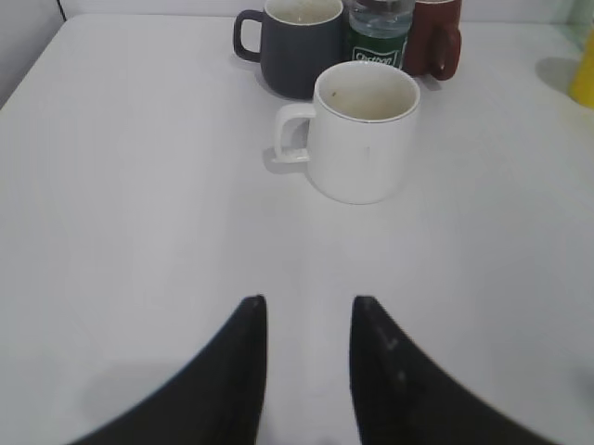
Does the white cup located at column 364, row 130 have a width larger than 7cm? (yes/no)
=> Yes
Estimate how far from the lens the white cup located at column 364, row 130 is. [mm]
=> ~330mm
